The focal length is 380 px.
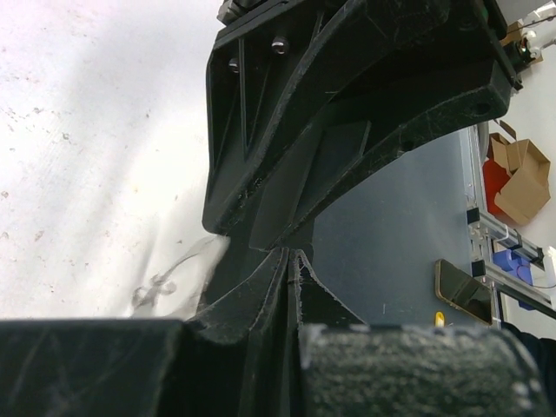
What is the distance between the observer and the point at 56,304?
328 millimetres

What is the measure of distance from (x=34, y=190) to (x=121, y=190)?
2.87 inches

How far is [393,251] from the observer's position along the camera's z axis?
59.1 centimetres

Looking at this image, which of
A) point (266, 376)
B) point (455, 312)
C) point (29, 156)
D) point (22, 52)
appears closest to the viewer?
point (266, 376)

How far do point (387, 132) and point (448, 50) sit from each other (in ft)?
0.12

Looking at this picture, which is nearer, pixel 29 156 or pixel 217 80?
pixel 217 80

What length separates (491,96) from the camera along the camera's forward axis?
0.13m

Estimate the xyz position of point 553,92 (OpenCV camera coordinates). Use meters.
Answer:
(1.720, -0.724, 2.221)

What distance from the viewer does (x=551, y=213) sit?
1.96 m

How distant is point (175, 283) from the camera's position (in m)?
0.39

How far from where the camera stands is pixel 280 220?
175 millimetres

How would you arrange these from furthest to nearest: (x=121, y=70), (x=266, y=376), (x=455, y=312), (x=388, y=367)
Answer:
(x=455, y=312) → (x=121, y=70) → (x=266, y=376) → (x=388, y=367)

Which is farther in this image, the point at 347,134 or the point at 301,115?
the point at 347,134

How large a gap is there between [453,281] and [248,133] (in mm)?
614

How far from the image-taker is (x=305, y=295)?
0.09 metres

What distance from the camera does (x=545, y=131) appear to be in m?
2.17

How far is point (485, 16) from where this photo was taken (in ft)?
0.39

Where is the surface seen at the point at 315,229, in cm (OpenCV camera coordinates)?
(5.3, 2.9, 51.5)

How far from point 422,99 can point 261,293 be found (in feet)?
0.33

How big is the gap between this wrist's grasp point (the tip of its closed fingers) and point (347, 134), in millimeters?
59

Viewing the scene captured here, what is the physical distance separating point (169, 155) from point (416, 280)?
42.2 centimetres

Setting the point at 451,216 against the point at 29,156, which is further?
the point at 451,216

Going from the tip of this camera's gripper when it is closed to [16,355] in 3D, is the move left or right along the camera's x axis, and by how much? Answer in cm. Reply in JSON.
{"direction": "left", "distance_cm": 2.7}

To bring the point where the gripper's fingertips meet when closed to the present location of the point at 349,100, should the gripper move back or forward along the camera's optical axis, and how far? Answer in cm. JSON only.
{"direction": "forward", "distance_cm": 2.0}

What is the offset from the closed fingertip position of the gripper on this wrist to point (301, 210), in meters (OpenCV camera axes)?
(0.006, -0.018, 0.018)

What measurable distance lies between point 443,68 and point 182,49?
0.43 meters

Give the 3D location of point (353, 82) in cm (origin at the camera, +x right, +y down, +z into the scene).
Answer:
(3.3, -5.5, 16.4)
